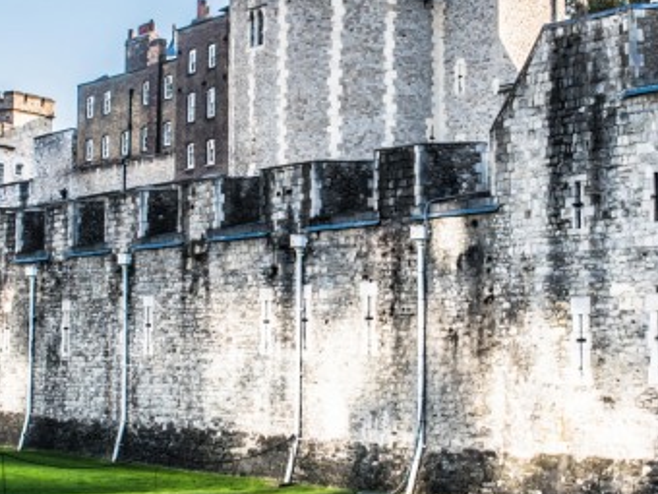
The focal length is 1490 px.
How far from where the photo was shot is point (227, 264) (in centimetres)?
2579

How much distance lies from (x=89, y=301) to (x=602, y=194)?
43.6 feet

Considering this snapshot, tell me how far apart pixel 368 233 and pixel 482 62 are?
2357 centimetres

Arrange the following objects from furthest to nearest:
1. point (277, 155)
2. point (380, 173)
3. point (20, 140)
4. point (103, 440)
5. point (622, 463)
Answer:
point (20, 140)
point (277, 155)
point (103, 440)
point (380, 173)
point (622, 463)

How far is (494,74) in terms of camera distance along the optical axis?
1777 inches

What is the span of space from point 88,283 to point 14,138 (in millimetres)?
50585

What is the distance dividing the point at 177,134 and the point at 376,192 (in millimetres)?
42414

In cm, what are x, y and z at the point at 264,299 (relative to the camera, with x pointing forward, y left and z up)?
(2483, 108, -87)

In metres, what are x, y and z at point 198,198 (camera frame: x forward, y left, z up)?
(26.60, 2.33, 0.87)

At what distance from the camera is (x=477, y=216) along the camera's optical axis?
20.9 meters

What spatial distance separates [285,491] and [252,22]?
2654 centimetres

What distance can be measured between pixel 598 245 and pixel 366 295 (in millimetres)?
4721

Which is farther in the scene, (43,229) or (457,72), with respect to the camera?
(457,72)

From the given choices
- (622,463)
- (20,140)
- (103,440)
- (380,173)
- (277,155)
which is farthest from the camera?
(20,140)

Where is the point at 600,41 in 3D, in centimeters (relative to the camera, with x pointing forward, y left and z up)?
(1912, -351, 265)

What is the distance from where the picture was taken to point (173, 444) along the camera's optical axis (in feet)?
87.2

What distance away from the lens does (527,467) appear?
19731 mm

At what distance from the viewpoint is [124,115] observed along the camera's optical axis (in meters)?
70.4

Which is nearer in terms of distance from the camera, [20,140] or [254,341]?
[254,341]

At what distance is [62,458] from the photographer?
28.5 metres

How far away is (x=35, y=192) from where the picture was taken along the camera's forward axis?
6814 centimetres

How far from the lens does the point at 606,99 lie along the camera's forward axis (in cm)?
1899

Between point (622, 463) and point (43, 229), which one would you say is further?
point (43, 229)
